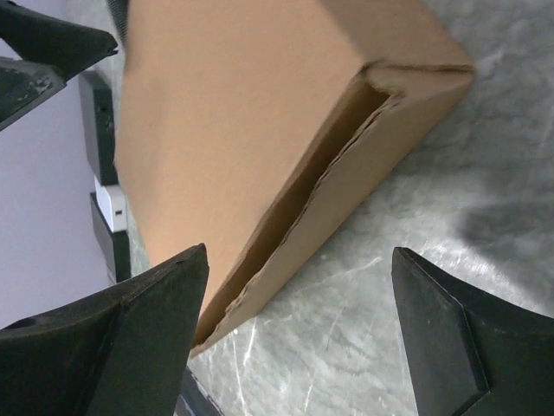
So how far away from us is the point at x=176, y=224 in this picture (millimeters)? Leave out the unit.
246
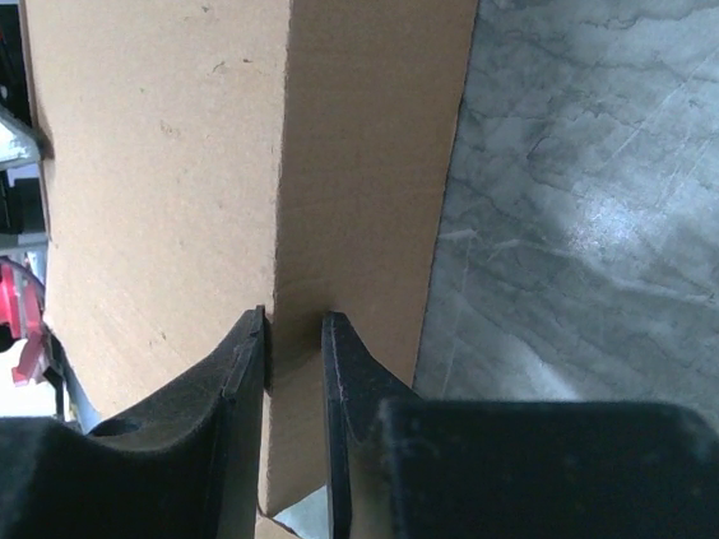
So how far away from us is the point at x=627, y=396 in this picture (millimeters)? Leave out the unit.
132
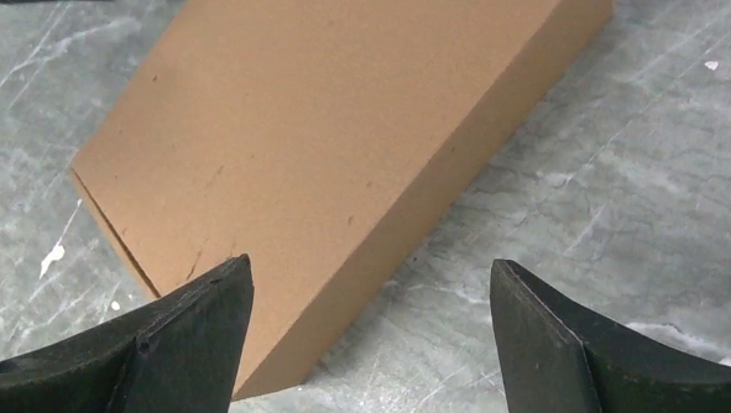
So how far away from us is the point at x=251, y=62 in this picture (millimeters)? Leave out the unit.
279
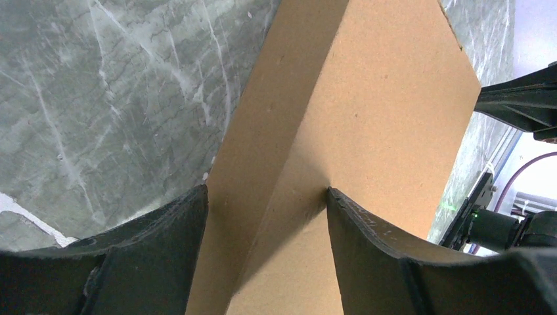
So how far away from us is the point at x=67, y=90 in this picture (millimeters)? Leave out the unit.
120
